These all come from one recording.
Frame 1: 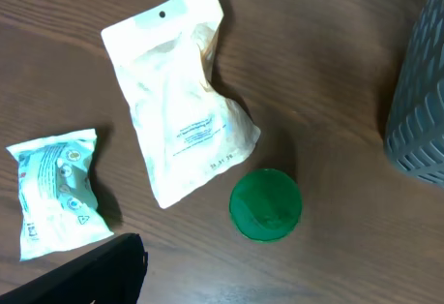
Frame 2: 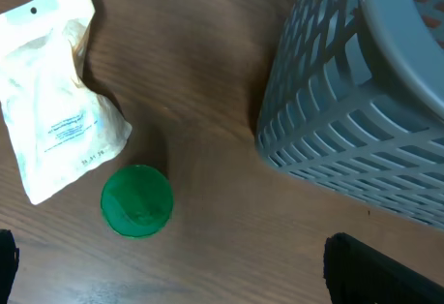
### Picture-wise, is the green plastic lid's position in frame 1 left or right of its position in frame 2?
right

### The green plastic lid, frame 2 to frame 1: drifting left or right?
right

